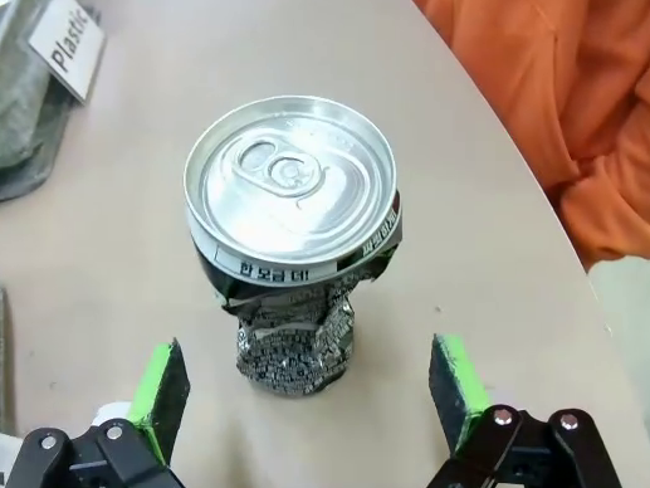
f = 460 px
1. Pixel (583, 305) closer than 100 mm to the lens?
No.
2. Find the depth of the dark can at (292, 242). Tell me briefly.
Around 108 mm.
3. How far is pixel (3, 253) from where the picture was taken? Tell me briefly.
Maybe 258 mm.
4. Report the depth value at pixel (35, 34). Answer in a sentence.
The depth is 280 mm.
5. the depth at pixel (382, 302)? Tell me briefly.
234 mm from the camera.
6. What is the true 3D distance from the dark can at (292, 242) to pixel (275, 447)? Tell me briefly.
~130 mm
